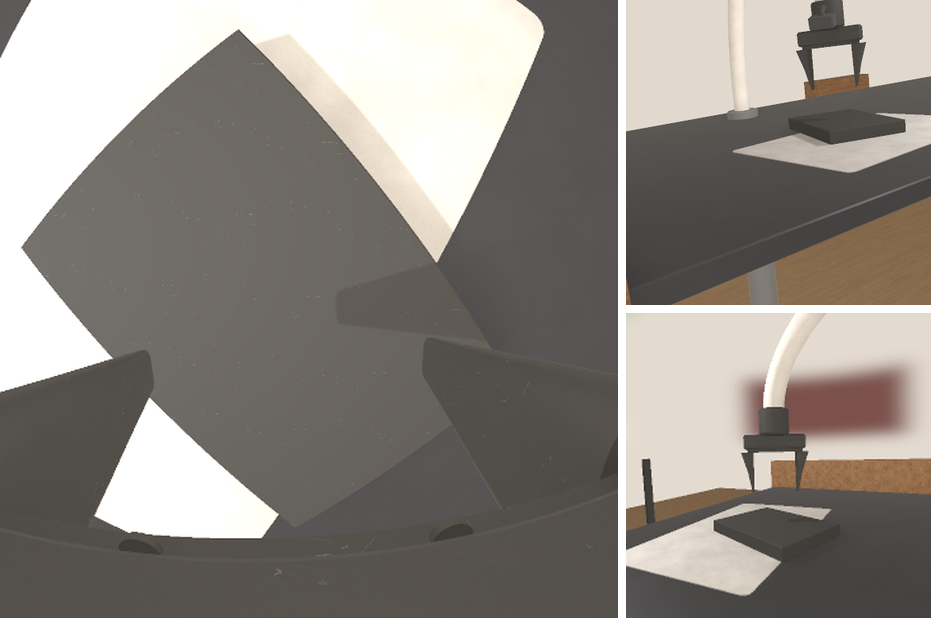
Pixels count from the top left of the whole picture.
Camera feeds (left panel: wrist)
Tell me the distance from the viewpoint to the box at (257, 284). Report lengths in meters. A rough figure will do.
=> I'd say 0.19 m.
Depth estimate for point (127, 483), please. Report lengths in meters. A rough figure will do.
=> Maybe 0.24 m.
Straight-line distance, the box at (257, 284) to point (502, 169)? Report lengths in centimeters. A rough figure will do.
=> Around 15 cm.
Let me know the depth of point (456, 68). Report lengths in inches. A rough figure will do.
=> About 7 in from the camera.
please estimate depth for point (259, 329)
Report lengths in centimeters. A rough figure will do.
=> Roughly 19 cm from the viewpoint.
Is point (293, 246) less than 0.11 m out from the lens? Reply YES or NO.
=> NO
